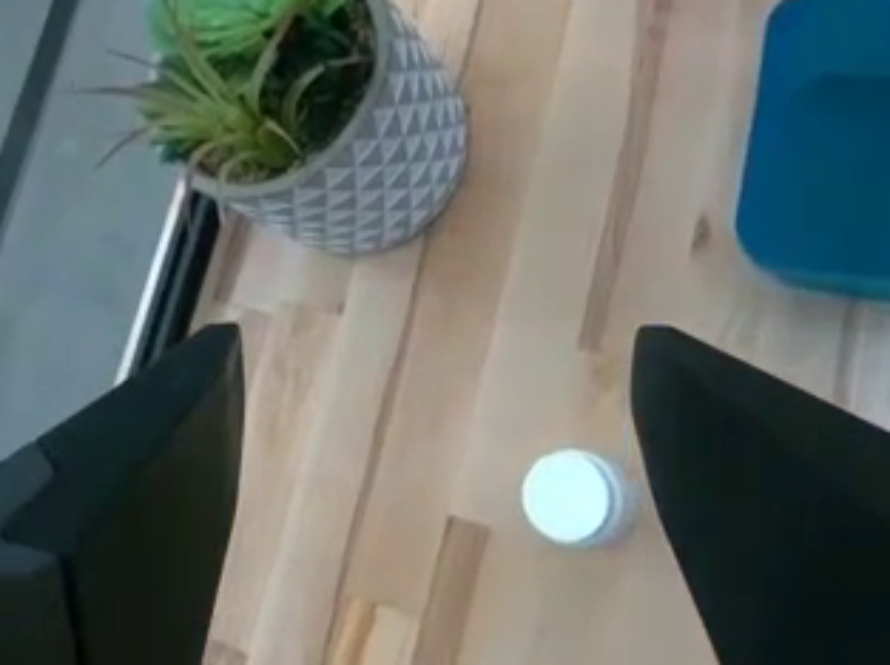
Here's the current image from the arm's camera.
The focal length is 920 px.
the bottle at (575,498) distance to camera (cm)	38
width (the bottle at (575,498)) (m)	0.04
